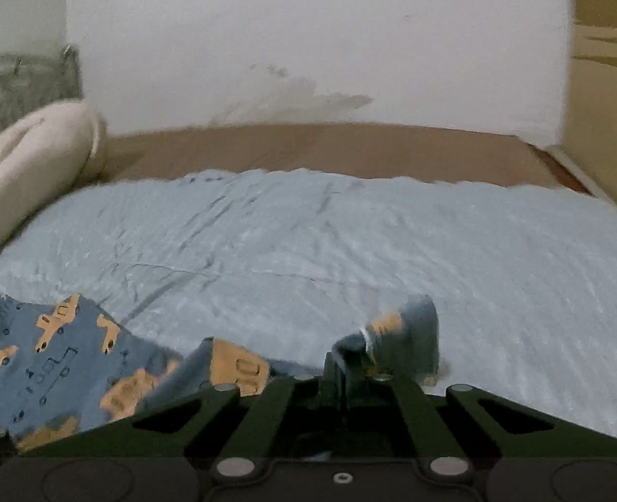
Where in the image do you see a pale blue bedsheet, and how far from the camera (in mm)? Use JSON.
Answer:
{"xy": [388, 250], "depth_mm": 401}

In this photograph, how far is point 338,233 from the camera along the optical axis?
438 millimetres

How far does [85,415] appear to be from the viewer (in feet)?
0.759

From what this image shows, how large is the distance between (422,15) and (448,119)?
1.344 ft

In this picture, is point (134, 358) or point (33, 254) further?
point (33, 254)

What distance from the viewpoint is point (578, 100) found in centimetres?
89.7

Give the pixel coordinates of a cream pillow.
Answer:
(12, 167)

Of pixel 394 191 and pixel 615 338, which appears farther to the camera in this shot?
pixel 394 191

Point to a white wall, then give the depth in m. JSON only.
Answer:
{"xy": [320, 20], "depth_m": 1.165}

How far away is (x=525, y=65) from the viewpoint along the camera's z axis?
1014 mm

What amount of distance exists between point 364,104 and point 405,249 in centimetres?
105.4

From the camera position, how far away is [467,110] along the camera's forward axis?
1.179 metres

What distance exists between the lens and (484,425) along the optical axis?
0.210 feet

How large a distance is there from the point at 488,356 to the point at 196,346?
24.9 centimetres

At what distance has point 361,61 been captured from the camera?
1.207m

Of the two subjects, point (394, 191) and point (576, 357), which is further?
point (394, 191)

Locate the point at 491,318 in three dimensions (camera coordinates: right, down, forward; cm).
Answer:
(16.6, 6.0, 29.8)

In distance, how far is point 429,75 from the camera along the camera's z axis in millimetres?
1159

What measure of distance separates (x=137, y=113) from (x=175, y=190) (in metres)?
1.254

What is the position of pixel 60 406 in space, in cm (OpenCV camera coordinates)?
(-21.8, 12.6, 23.8)
